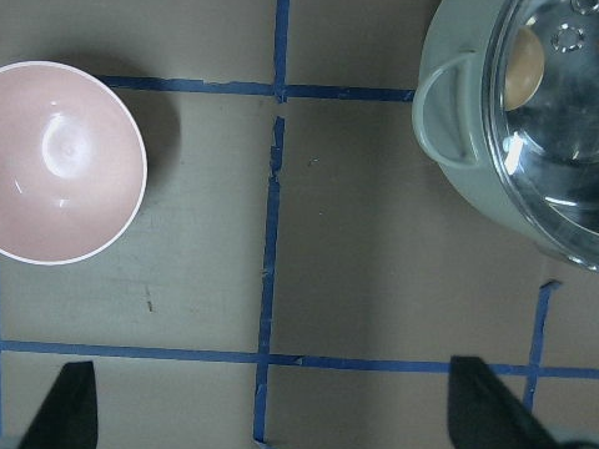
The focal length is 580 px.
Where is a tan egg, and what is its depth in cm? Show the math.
Location: (525, 61)
Edge pixels: (516, 107), (534, 34)
Span in the image = √((534 - 516)² + (107 - 34)²) = 75 px
Real span ≈ 5.0 cm
Depth = focal length × real span / span in the image = 580 × 5.0 / 75 = 38.7 cm
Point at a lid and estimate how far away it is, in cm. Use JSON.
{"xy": [550, 89], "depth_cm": 42.8}
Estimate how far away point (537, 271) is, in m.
0.49
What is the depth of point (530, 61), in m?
0.39
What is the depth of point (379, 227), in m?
0.49
